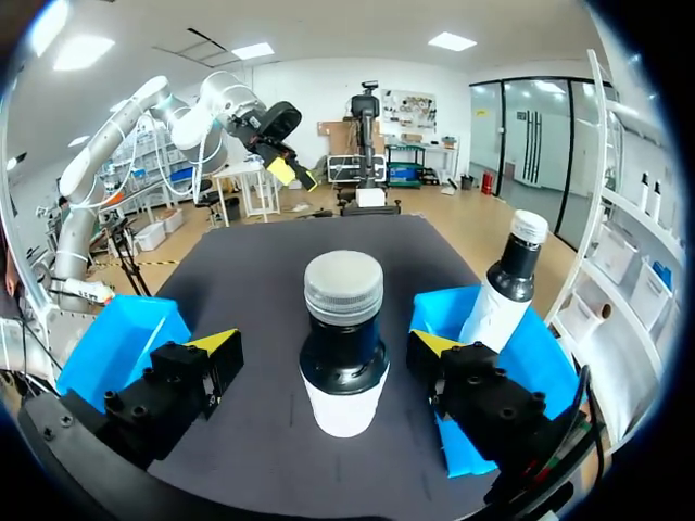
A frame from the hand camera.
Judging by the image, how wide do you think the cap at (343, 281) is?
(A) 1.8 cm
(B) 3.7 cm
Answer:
B
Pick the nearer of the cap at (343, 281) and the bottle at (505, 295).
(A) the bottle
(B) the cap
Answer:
B
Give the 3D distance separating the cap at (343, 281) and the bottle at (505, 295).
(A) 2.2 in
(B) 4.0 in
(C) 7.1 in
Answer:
C
